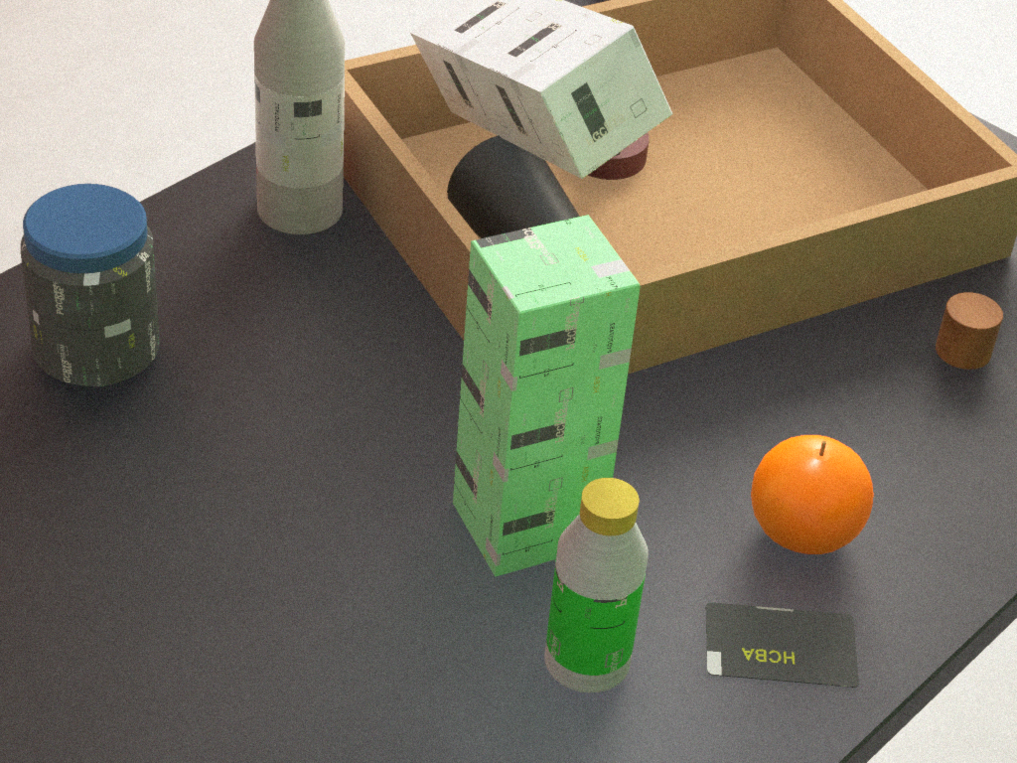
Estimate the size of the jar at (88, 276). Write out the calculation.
Physical span ≈ 12.6 cm
Opposite edges: (82, 183), (96, 386)
Apparent span = √((96 − 82)² + (386 − 183)²) = 203 px
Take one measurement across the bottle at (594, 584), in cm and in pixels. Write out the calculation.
Physical span ≈ 4.8 cm
Opposite edges: (553, 578), (641, 591)
Apparent span = √((641 − 553)² + (591 − 578)²) = 89 px
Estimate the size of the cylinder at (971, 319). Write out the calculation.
Physical span ≈ 5.0 cm
Opposite edges: (958, 366), (979, 294)
Apparent span = √((979 − 958)² + (366 − 294)²) = 75 px
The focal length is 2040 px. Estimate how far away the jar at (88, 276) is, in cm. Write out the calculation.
Depth = focal length × physical span ÷ apparent span = 2040 × 12.6 ÷ 203 = 126.6 cm
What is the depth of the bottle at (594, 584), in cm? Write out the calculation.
Depth = focal length × physical span ÷ apparent span = 2040 × 4.8 ÷ 89 = 110.0 cm
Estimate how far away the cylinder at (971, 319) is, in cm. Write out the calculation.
Depth = focal length × physical span ÷ apparent span = 2040 × 5.0 ÷ 75 = 136.0 cm
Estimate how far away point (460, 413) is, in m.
1.180
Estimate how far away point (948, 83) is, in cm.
281.2
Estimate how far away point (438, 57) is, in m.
1.394
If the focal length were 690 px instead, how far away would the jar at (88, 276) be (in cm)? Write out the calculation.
Depth = focal length × physical span ÷ apparent span = 690 × 12.6 ÷ 203 = 42.8 cm
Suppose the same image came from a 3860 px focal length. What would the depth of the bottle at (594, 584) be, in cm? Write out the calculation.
Depth = focal length × physical span ÷ apparent span = 3860 × 4.8 ÷ 89 = 208.2 cm
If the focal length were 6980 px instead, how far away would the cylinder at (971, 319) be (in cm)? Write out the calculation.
Depth = focal length × physical span ÷ apparent span = 6980 × 5.0 ÷ 75 = 465.3 cm
